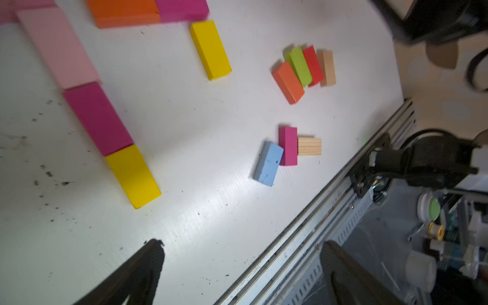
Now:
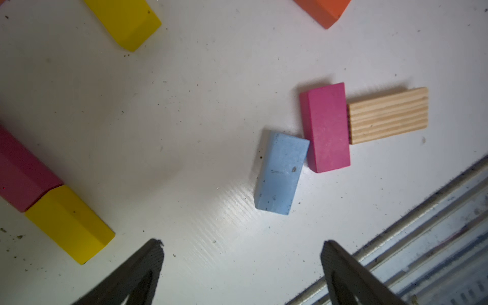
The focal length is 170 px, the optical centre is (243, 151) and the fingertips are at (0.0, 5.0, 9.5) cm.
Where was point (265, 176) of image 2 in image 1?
[264, 163]
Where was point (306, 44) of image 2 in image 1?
[283, 107]
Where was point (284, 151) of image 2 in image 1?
[273, 151]
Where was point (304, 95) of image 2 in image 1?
[282, 128]
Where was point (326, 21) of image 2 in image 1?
[291, 102]
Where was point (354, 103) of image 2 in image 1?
[299, 137]
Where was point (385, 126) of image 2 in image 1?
[308, 150]
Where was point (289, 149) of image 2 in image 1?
[276, 151]
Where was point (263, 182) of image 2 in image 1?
[263, 166]
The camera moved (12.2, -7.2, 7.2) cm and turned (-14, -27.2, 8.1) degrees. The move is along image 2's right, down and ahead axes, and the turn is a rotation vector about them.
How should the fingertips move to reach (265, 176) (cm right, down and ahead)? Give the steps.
In image 1: (264, 163)
Lens distortion: small
Corrected for the turn = (264, 163) rotated by (14, 27.2, -8.1) degrees = (359, 108)
Disparity in x = 359 - 265 = 94 px
Pixels from centre = 359 - 243 = 116 px
Depth = (focal length * move right - pixels from centre * move ahead) / disparity = (170 * 12.2 - 116 * 7.2) / 94 = (2074 - 835.2) / 94 = 1238.8 / 94 = 13.2 cm
Right of the camera = (x - centre x) * depth / focal length = (265 - 243) * 13.2 / 170 = 1.7 cm
Down from the camera = (y - centre y) * depth / focal length = (176 - 151) * 13.2 / 170 = 1.9 cm
Offset = (right, down, depth) - fingertips = (1.7, 1.9, 13.2) - (0.0, 5.0, 9.5) = (1.7, -3.1, 3.7) cm
Between the fingers? no
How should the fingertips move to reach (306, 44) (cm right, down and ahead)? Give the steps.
In image 1: (283, 107)
Lens distortion: small
Corrected for the turn = (283, 107) rotated by (14, 27.2, -8.1) degrees = (387, 22)
Disparity in x = 387 - 306 = 81 px
Pixels from centre = 387 - 243 = 144 px
Depth = (focal length * move right - pixels from centre * move ahead) / disparity = (170 * 12.2 - 144 * 7.2) / 81 = (2074 - 1036.8) / 81 = 1037.2 / 81 = 12.8 cm
Right of the camera: about 4.7 cm
Down from the camera: about -7.6 cm
Offset = (right, down, depth) - fingertips = (4.7, -7.6, 12.8) - (0.0, 5.0, 9.5) = (4.7, -12.6, 3.3) cm
Between the fingers? no
